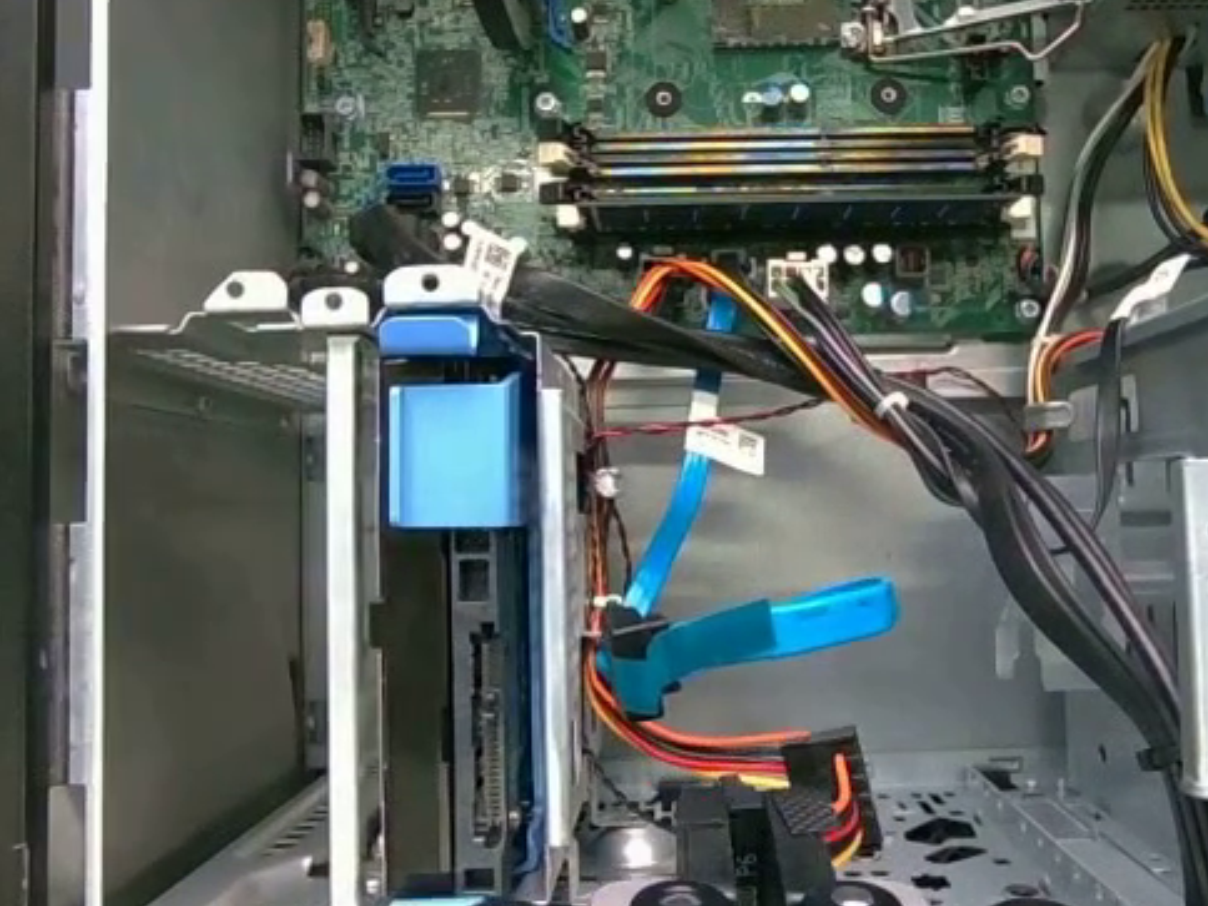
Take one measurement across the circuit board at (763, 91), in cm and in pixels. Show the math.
Actual size ≈ 24.2 cm
Edges: (305, 91), (1034, 91)
Size in pixels = 1034 - 305 = 729 px
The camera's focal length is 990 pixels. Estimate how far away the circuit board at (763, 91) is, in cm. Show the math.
Depth = focal length × actual size / size in pixels = 990 × 24.2 / 729 = 32.9 cm
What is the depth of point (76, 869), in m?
0.17
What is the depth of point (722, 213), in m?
0.30
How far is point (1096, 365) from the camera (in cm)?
28.5
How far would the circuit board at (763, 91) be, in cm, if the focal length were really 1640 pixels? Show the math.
Depth = focal length × actual size / size in pixels = 1640 × 24.2 / 729 = 54.4 cm
